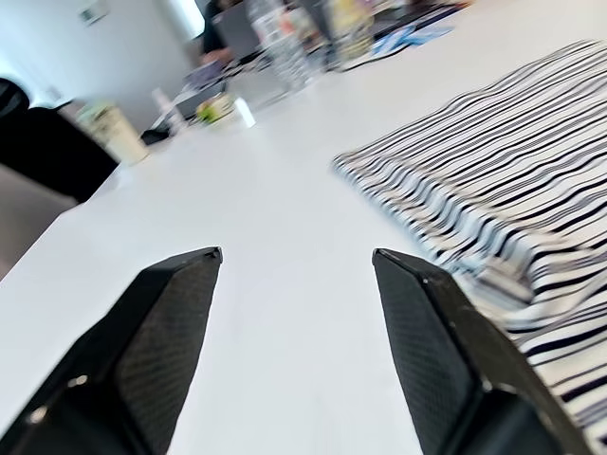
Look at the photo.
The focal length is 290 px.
Q: Is pixel [594, 258] or is pixel [423, 146] the farther one from the camera?
A: pixel [423, 146]
Q: Which is closer to where the photo was taken from, pixel [283, 374] or pixel [481, 95]?
A: pixel [283, 374]
Q: Hey, which is nearer the camera, pixel [568, 237] or pixel [519, 101]?
A: pixel [568, 237]
Q: Estimate how far from the lens pixel [308, 89] is.
A: 60.3 centimetres
